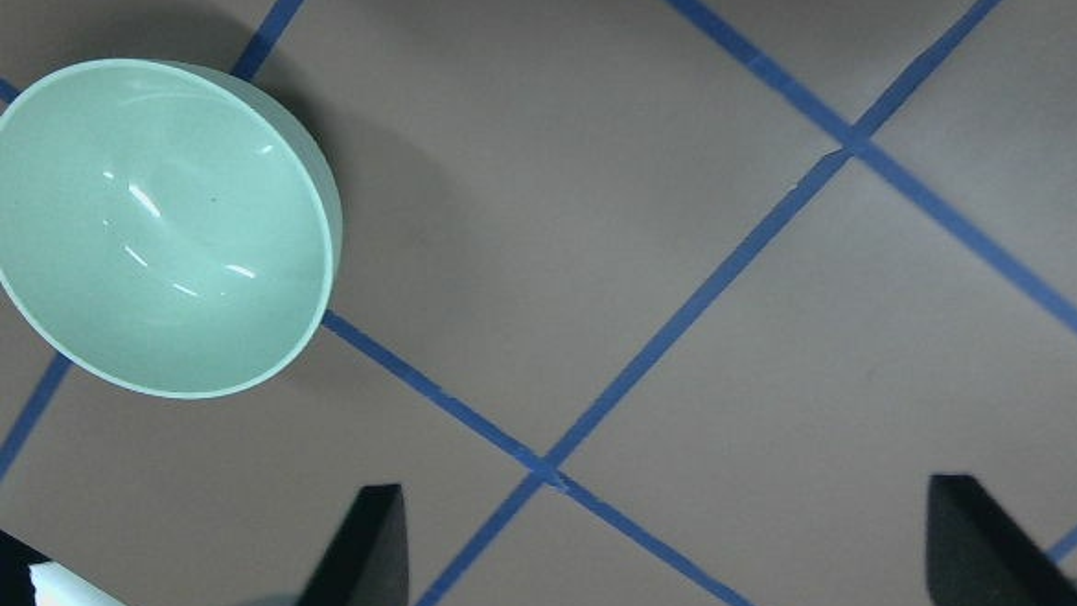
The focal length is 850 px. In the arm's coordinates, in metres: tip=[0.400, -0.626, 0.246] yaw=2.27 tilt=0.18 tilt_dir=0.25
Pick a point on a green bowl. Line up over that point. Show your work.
Green bowl: at (168, 227)
Where the gripper would land: (664, 175)
Offset right in the image ≈ -0.235 m
Offset up in the image ≈ -0.022 m
Image right, in the arm's axes = (cos(yaw), sin(yaw)) = (cos(2.27), sin(2.27)) = (-0.644, 0.765)
Image up, in the arm's axes = (-sin(yaw), cos(yaw)) = (-0.765, -0.644)
Move = offset right × image right + offset up × image up = -0.235 × (-0.644, 0.765) + (-0.022) × (-0.765, -0.644) = (0.168, -0.166) m
New position = tip + move = (0.400, -0.626) + (0.168, -0.166) = (0.568, -0.792) m
Distance to move = √(0.168² + (-0.166)²) = 0.236 m
Lined up to begin with (within 0.02 m)? 0.236 ≥ 0.02, so no
